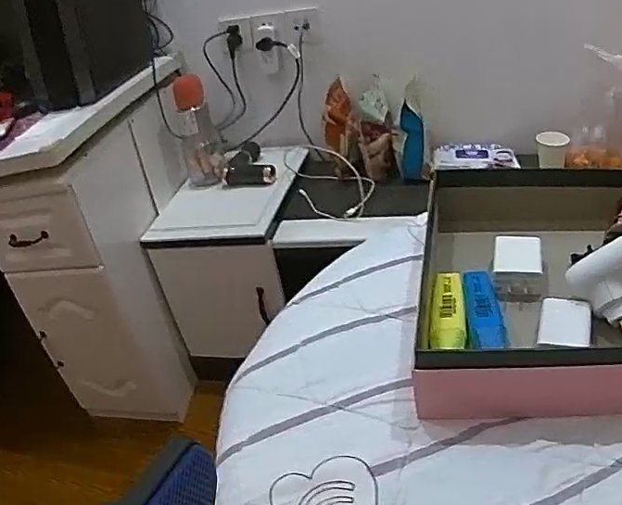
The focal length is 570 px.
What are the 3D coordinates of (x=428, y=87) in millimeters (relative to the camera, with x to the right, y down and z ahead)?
(263, -388, 1277)

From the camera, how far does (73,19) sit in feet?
3.341

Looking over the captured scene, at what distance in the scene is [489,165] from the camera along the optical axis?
1.221m

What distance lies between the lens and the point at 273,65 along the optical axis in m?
1.325

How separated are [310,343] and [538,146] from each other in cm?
95.3

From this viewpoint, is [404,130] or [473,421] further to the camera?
[404,130]

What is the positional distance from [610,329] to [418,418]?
0.525ft

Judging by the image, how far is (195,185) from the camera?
1.358m

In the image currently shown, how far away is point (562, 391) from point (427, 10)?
3.518ft

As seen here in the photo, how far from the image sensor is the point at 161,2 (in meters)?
1.311

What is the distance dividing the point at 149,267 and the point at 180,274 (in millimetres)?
74

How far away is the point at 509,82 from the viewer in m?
1.217

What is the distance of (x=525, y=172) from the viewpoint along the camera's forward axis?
48.3 cm

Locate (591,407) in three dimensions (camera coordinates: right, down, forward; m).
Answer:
(0.172, 0.097, 0.315)

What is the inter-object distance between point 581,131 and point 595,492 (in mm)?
1072

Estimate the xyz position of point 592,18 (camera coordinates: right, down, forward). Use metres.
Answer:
(0.597, -0.534, 1.082)

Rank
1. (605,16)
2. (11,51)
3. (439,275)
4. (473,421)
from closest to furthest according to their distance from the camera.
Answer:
(473,421) < (439,275) < (605,16) < (11,51)

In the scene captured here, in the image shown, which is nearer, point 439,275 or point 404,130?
point 439,275

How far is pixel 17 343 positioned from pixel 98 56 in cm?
109.2

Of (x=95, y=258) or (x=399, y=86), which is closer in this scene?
(x=95, y=258)

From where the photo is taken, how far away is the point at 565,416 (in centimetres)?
32.5

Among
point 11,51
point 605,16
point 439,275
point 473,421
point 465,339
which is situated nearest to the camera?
point 473,421

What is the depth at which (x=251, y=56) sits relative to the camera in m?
1.324
